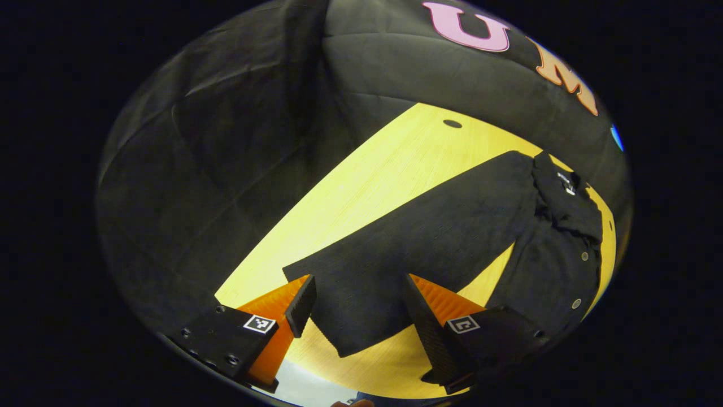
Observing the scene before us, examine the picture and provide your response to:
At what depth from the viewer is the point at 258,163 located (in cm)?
49.7

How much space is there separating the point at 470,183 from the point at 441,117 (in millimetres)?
296

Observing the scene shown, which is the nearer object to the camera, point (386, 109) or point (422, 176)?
point (422, 176)

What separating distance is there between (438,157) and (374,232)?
0.19 meters

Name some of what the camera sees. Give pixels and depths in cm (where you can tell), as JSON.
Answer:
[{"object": "yellow table", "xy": [384, 181], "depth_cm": 24.9}, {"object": "black buttoned garment", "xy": [553, 254]}]

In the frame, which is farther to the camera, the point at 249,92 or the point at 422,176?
the point at 249,92

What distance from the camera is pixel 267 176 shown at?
21.31 inches

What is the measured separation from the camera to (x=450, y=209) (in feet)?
0.67

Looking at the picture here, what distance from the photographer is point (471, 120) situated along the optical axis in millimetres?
401

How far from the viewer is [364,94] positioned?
587 mm

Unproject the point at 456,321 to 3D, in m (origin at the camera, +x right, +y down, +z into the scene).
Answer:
(0.047, 0.064, 0.061)

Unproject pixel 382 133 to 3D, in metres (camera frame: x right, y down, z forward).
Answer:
(0.044, -0.168, 0.337)

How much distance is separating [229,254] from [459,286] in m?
0.61

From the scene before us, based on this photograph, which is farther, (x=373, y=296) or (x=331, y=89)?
(x=331, y=89)

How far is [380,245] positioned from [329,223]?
6.9 cm

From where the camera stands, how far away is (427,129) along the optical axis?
0.34 m

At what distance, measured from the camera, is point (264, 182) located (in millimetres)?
534

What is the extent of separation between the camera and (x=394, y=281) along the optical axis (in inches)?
6.14
